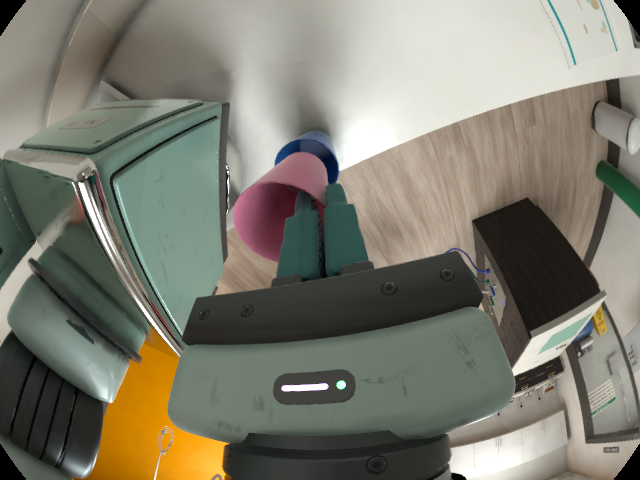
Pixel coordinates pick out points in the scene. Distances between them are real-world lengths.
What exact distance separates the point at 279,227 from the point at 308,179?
0.060 metres

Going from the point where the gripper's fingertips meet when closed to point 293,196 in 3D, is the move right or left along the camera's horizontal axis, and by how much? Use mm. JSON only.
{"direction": "left", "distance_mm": 27}

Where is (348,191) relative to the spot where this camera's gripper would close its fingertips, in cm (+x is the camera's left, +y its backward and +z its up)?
(-15.9, -111.3, 25.0)

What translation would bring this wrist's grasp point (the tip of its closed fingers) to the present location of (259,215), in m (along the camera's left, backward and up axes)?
(0.050, -0.021, -0.005)

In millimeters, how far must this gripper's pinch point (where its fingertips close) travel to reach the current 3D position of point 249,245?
60

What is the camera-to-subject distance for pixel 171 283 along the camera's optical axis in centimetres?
17.3

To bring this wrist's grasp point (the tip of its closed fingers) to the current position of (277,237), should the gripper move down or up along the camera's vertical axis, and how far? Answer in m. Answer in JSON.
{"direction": "down", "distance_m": 0.022}

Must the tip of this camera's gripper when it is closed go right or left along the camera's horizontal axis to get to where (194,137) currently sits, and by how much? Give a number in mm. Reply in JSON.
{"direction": "left", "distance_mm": 103}

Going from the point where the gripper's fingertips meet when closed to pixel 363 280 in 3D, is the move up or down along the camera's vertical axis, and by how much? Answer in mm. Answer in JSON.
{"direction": "down", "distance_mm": 35}

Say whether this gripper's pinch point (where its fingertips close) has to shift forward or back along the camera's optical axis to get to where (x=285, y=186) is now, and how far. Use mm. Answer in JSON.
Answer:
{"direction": "forward", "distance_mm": 59}

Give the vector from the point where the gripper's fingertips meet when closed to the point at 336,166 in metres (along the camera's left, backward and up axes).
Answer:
(-0.015, -0.080, 0.054)

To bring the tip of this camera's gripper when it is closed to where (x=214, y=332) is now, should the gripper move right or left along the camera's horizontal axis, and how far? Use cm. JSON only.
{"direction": "left", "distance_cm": 3.6}

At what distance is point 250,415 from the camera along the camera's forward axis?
40 mm

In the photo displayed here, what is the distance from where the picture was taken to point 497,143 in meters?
0.920

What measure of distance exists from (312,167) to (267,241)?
0.212 ft

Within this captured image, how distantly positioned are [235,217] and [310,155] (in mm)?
84

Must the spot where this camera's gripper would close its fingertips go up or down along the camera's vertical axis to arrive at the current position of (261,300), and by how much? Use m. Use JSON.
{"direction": "down", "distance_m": 0.043}

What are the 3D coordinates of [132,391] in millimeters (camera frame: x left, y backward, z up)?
(1931, -1408, -1560)

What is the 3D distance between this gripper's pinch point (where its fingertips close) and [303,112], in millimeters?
168

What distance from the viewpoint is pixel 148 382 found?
1620 mm
